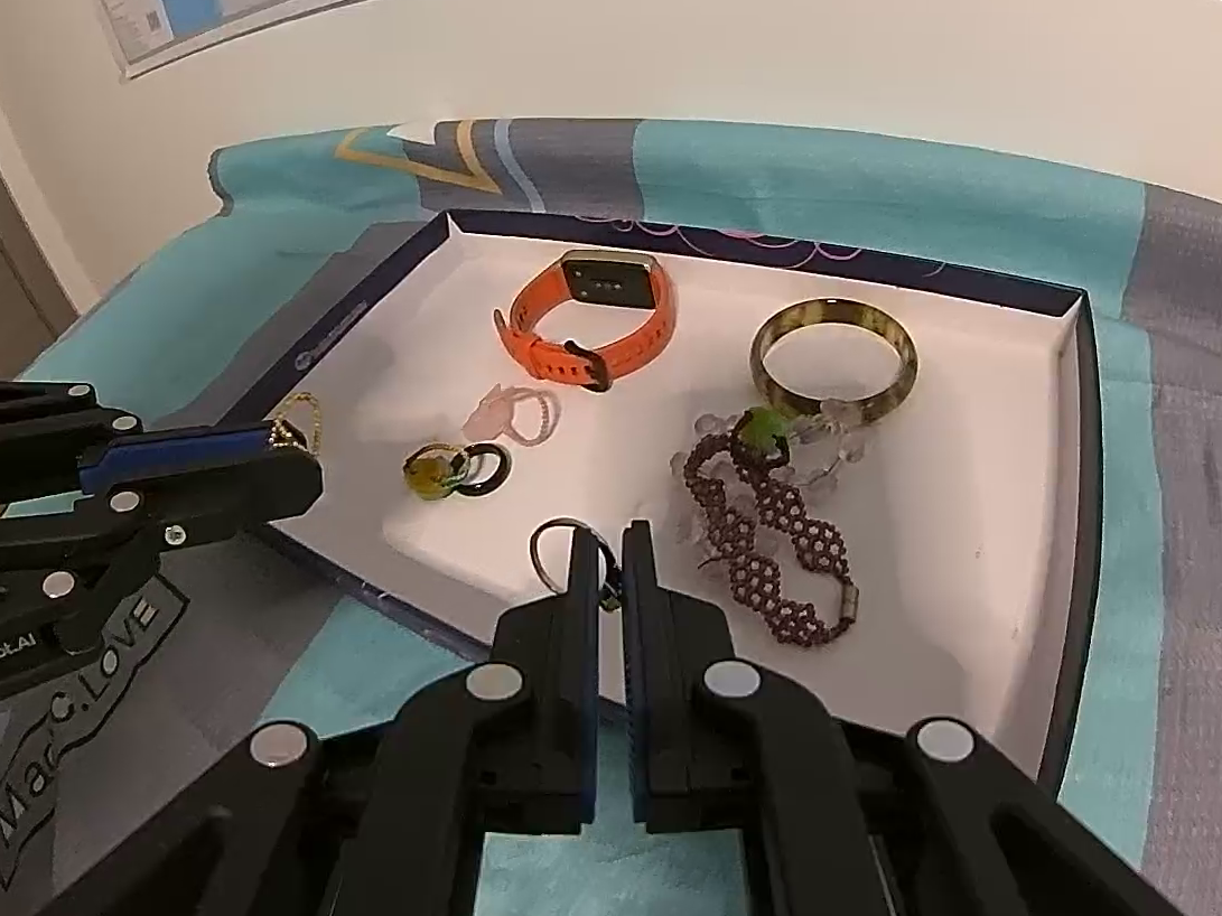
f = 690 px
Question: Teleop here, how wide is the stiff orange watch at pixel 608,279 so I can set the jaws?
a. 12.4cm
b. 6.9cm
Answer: b

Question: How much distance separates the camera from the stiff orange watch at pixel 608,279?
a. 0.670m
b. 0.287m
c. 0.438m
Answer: b

